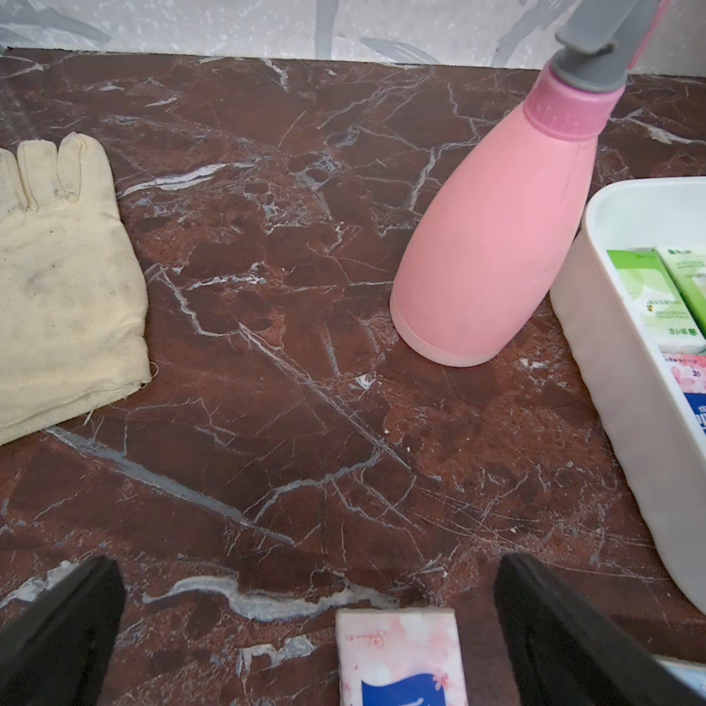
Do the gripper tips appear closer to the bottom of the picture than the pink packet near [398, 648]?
no
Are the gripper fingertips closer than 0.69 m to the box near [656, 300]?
yes
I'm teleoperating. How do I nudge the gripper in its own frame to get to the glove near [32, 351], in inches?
left: 6.8 in / down: 1.0 in / forward: 6.3 in
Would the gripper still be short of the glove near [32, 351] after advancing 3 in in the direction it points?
yes
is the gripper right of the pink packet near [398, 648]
no
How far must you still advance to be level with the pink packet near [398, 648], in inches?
1.2 in
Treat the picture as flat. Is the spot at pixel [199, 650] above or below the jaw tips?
below
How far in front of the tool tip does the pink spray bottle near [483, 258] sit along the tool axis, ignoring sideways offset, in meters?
0.127 m
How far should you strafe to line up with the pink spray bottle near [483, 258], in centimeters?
right: 8.5 cm
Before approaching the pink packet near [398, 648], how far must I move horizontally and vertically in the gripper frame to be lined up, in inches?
right: 1.5 in / down: 3.5 in
